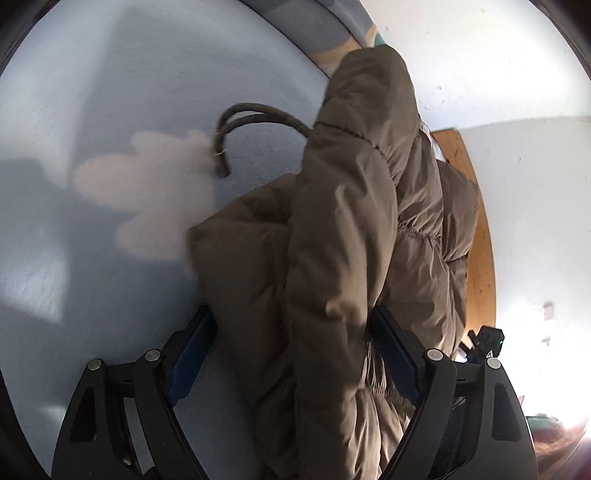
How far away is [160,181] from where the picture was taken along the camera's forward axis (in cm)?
10.4

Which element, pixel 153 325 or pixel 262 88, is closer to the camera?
pixel 153 325

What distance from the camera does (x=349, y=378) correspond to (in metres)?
0.076

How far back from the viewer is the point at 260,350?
96mm

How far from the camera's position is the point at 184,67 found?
0.114 metres

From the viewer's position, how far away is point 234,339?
0.099 m

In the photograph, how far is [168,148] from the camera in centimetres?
10.8

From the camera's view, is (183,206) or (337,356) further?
(183,206)

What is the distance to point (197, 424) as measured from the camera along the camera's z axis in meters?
0.090

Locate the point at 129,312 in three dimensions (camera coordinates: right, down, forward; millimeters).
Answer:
(-75, 30, 81)

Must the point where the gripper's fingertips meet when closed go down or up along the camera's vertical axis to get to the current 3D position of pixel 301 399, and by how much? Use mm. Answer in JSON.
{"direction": "down", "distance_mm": 31}

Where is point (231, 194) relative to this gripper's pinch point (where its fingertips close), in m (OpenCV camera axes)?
(-0.040, -0.069, 0.015)

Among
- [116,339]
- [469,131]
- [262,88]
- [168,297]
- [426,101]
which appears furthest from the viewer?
[469,131]

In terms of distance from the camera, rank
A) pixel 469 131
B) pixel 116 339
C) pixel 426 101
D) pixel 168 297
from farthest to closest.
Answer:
pixel 469 131 → pixel 426 101 → pixel 168 297 → pixel 116 339

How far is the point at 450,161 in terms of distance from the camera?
41.08 inches

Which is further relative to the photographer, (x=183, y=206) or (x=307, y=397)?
(x=183, y=206)

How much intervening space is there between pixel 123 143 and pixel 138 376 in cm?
10.8

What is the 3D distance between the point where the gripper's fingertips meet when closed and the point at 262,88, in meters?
0.202

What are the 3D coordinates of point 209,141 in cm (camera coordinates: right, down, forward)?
(-5.6, -7.0, 13.3)

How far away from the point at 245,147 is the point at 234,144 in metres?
0.011

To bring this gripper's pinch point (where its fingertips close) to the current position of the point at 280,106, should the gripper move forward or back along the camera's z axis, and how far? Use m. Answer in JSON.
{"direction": "forward", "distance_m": 0.075}

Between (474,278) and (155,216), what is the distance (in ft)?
4.618

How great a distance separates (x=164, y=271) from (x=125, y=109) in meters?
0.095

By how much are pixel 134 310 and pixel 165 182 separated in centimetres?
6.8

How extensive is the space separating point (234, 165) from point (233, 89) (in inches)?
3.00

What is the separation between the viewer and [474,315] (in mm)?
974

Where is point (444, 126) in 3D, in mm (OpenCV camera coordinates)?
(928, -734, 1024)
